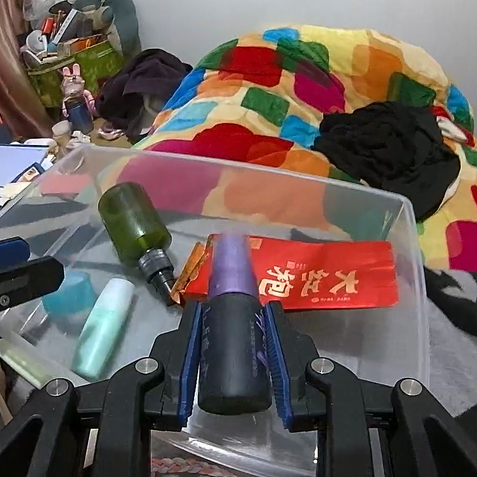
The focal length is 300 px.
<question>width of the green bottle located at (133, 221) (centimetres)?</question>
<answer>4.0</answer>
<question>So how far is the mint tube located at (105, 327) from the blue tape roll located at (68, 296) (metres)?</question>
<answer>0.038</answer>
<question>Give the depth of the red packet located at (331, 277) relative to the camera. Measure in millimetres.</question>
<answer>155</answer>
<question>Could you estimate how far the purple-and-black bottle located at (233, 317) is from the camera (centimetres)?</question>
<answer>10.6</answer>
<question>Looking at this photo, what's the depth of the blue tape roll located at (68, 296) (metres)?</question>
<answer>0.180</answer>
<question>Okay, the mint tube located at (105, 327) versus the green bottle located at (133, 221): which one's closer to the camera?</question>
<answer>mint tube</answer>
